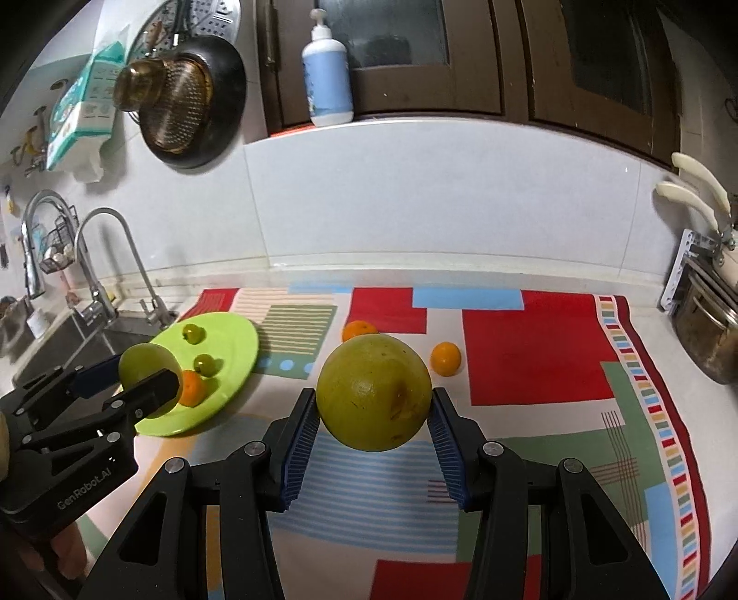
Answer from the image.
Assuming the small orange at pixel [447, 355] and the larger yellow-green fruit at pixel [372, 390] were identical in real size, which would cover more pixels, the small orange at pixel [447, 355] or the larger yellow-green fruit at pixel [372, 390]?
the larger yellow-green fruit
If this photo were converted to a disparity image with closer points shown lighter, which would be darker, the larger yellow-green fruit at pixel [372, 390] or the small orange at pixel [447, 355]?
the small orange
